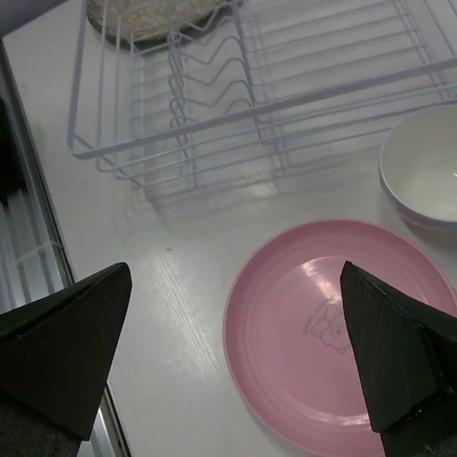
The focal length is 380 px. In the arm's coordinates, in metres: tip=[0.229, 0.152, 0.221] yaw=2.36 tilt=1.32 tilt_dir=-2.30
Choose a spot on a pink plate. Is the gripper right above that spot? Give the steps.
Pink plate: pixel (289, 356)
Spot straight below the gripper: (291, 345)
Offset right in the picture ≈ -0.001 m
Offset up in the picture ≈ -0.008 m
Picture right, in the arm's axes = (cos(yaw), sin(yaw)) = (cos(2.36), sin(2.36)) = (-0.710, 0.704)
Picture up, in the arm's axes = (-sin(yaw), cos(yaw)) = (-0.704, -0.710)
Move = offset right × picture right + offset up × picture up = -0.001 × (-0.710, 0.704) + (-0.008) × (-0.704, -0.710) = (0.006, 0.005) m
Goal = tip + move = (0.229, 0.152) + (0.006, 0.005) = (0.235, 0.157) m
Distance to move = √(0.006² + 0.005²) = 0.008 m
Lined up (within 0.02 m)? 0.008 < 0.02, so yes
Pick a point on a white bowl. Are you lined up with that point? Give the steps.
White bowl: pixel (456, 166)
Spot straight below the gripper: (291, 345)
Offset right in the picture ≈ 0.166 m
Offset up in the picture ≈ 0.158 m
Picture right, in the arm's axes = (cos(yaw), sin(yaw)) = (cos(2.36), sin(2.36)) = (-0.710, 0.704)
Picture up, in the arm's axes = (-sin(yaw), cos(yaw)) = (-0.704, -0.710)
Move = offset right × picture right + offset up × picture up = 0.166 × (-0.710, 0.704) + 0.158 × (-0.704, -0.710) = (-0.229, 0.005) m
Goal = tip + move = (0.229, 0.152) + (-0.229, 0.005) = (0.000, 0.157) m
Distance to move = √((-0.229)² + 0.005²) = 0.229 m
Lined up (within 0.02 m)? 0.229 ≥ 0.02, so no
